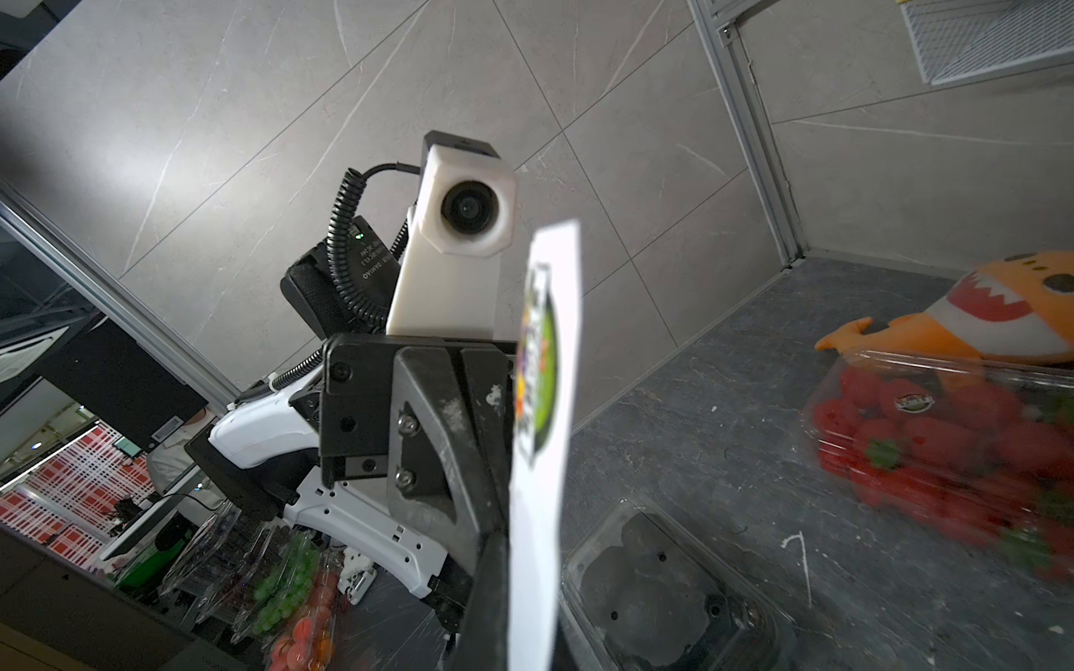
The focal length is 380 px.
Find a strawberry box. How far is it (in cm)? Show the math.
Pixel: (945, 439)
Edge pixels: (934, 529), (950, 359)
Size in the image = √((950 − 934)² + (529 − 359)²) = 171 px
Real size ≈ 15.5 cm
Depth = focal length × real size / size in the image = 380 × 15.5 / 171 = 34.4 cm
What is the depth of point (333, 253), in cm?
20.3
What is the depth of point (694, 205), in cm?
70.9
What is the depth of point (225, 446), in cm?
37.6
